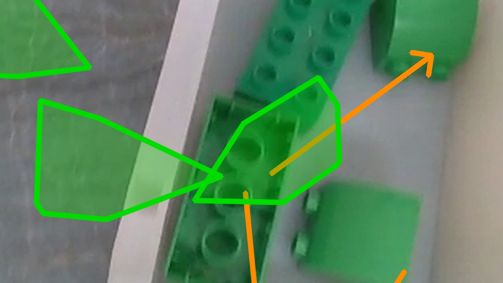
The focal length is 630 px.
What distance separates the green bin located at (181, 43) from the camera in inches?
6

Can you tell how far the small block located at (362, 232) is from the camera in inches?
8

